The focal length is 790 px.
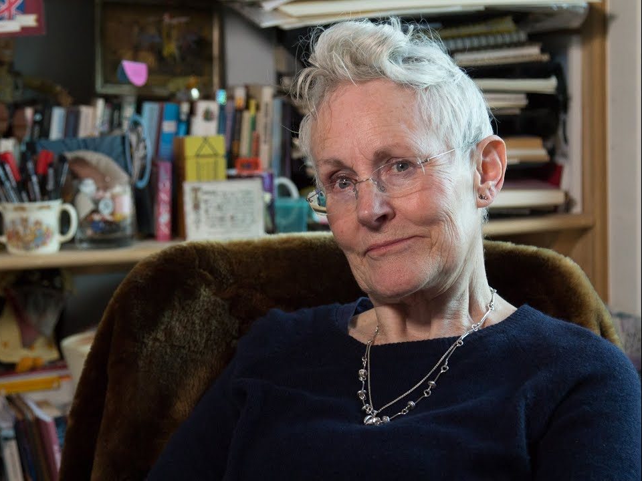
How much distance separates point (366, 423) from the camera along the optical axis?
3.13ft

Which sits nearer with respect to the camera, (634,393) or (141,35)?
(634,393)

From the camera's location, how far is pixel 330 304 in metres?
1.17

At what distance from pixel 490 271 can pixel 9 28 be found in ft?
3.77

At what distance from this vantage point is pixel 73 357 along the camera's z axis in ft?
5.29

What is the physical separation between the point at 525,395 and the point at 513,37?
54.0 inches

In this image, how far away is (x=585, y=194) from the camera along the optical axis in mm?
2198

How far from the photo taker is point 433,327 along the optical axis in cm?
103

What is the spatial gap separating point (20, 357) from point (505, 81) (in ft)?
4.52

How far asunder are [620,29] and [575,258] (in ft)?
2.06

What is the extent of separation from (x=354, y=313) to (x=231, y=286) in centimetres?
18

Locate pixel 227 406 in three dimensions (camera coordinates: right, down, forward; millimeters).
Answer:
(-123, 220, 1043)

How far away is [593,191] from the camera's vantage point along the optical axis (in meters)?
2.18

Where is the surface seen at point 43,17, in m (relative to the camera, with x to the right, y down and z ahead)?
(-0.60, -0.48, 1.67)

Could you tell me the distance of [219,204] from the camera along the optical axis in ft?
5.85

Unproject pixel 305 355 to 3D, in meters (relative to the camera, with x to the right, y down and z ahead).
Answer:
(-0.02, 0.15, 1.06)

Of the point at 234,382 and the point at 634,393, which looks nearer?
the point at 634,393

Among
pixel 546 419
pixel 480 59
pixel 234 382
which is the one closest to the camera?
pixel 546 419

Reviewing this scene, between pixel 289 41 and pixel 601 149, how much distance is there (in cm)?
88

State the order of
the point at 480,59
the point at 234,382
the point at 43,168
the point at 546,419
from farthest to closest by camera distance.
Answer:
the point at 480,59 → the point at 43,168 → the point at 234,382 → the point at 546,419

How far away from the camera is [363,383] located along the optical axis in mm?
1003

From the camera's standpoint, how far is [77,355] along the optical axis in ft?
5.25

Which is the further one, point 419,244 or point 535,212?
point 535,212
